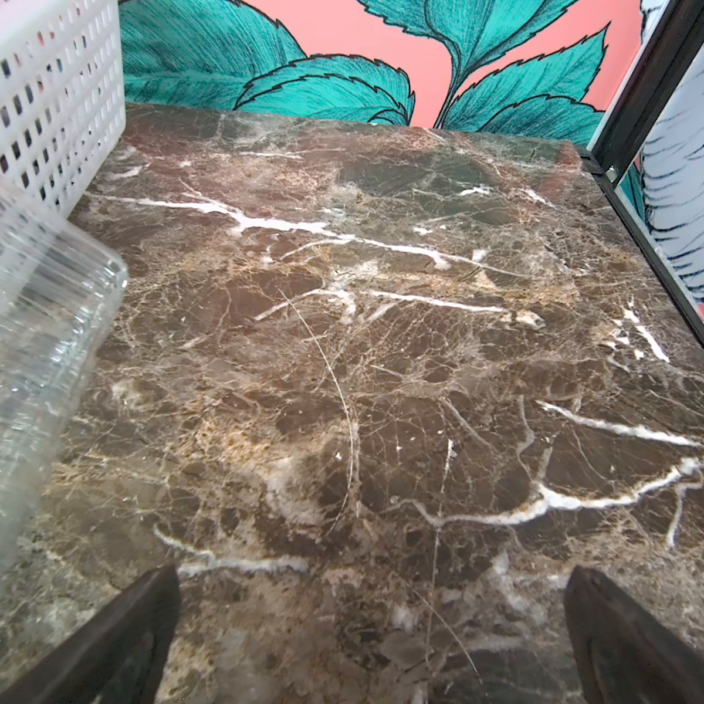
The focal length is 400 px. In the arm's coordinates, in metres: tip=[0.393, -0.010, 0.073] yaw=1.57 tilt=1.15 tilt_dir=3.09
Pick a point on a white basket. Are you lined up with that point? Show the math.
White basket: pixel (35, 64)
Where the gripper would land if it went straight down: (352, 628)
Gap right in the image ≈ -0.151 m
Gap up in the image ≈ 0.181 m
Image right, in the arm's axes = (cos(yaw), sin(yaw)) = (cos(1.57), sin(1.57)) = (0.001, 1.000)
Image up, in the arm's axes = (-sin(yaw), cos(yaw)) = (-1.000, 0.001)
Move = gap right * image right + gap up * image up = -0.151 * (0.001, 1.000) + 0.181 * (-1.000, 0.001) = (-0.181, -0.151) m
Goal = tip + move = (0.393, -0.010) + (-0.181, -0.151) = (0.212, -0.161) m
Distance to move = sqrt((-0.181)^2 + (-0.151)^2) = 0.236 m
Lined up (within 0.02 m)? 0.236 >= 0.02, so no
